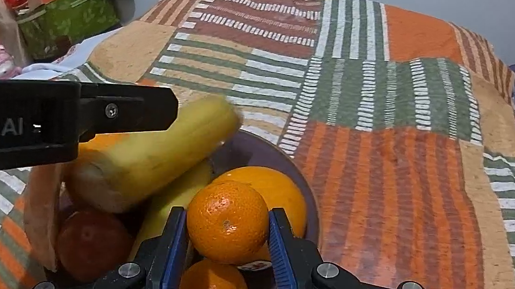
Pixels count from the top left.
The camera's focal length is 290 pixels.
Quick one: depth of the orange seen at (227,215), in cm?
10.3 centimetres.
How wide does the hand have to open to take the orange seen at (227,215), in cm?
Something like 3.2 centimetres.
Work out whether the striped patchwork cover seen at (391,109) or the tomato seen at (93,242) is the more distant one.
It's the striped patchwork cover.
